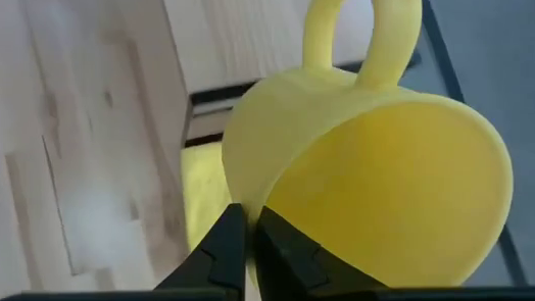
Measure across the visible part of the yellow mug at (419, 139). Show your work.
Actual size ≈ 9.3 cm
Endpoints: (278, 73), (512, 182)
Size in the image = √((512 − 278)² + (182 − 73)²) = 258 px
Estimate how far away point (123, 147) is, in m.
0.407
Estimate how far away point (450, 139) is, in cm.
12.0
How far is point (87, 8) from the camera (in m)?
0.424
